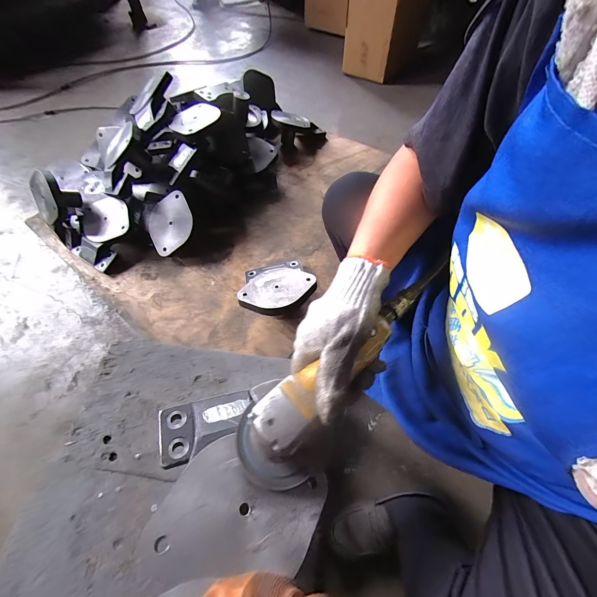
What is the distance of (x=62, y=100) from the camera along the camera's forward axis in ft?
4.952

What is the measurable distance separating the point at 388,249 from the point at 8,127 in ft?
7.020

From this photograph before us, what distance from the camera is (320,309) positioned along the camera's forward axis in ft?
0.892

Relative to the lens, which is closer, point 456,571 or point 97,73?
point 456,571

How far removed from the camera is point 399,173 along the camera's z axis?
32.4 cm

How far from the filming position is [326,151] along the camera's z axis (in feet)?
3.338

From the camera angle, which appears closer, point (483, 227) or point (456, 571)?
point (483, 227)

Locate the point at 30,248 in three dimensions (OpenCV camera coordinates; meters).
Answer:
(-0.981, -0.182, 1.006)

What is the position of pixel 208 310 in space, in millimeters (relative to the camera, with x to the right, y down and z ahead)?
(-221, 29, 676)

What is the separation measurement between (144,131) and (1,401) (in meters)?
0.799

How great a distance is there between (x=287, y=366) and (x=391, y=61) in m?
2.041

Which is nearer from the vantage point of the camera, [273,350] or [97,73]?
[273,350]

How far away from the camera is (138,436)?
1.226 feet

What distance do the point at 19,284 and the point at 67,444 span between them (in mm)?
870

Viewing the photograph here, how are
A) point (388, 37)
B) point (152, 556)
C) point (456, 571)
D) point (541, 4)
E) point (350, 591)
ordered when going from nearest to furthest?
point (541, 4) → point (152, 556) → point (456, 571) → point (350, 591) → point (388, 37)

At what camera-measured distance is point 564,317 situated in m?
0.146

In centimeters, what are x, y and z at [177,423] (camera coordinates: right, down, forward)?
(-14.1, 14.6, 32.0)

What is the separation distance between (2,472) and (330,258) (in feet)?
3.026

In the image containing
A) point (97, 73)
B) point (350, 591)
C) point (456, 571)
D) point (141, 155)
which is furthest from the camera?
point (97, 73)

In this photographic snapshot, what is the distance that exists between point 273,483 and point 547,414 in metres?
0.232

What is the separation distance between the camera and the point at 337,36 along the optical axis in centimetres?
189.7

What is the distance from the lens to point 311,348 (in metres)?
0.263

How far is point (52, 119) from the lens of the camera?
1471mm
